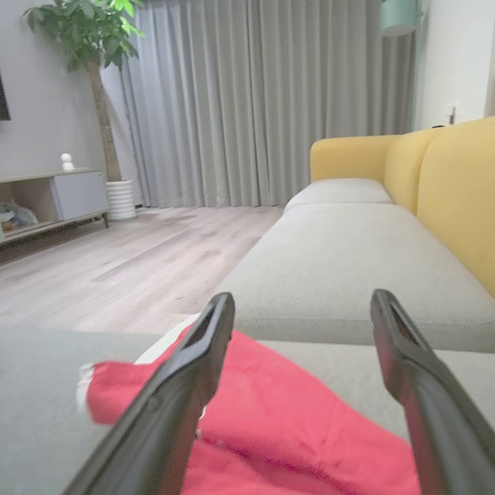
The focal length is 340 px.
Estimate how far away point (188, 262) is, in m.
1.927
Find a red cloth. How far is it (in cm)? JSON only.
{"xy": [287, 442], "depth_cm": 22.2}
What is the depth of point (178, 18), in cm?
322.1
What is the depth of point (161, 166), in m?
3.752
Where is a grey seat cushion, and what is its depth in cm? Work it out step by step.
Position in the image: (339, 251)
Edge pixels: (235, 266), (476, 280)
Span in the image = √((476 - 235)² + (280 - 266)²) = 241 px
Real span ≈ 50.4 cm
Distance = focal length · real span / span in the image = 340 · 50.4 / 241 = 71.1 cm
